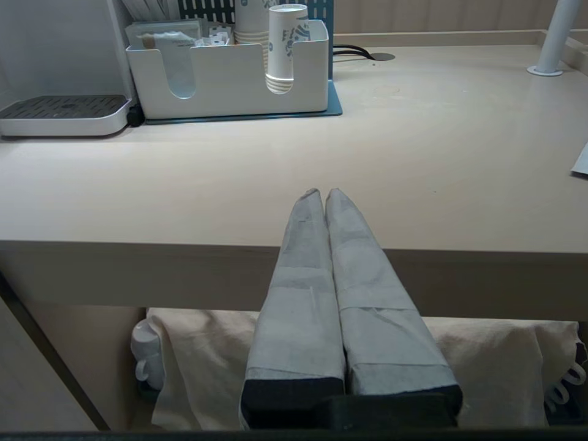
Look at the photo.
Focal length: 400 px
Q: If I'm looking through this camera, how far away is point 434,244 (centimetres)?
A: Close to 36.0 cm.
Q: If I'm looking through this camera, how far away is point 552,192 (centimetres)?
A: Close to 42.0 cm.
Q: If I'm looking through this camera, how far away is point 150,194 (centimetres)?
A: Close to 44.2 cm.
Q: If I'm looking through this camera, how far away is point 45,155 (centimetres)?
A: Close to 53.4 cm.
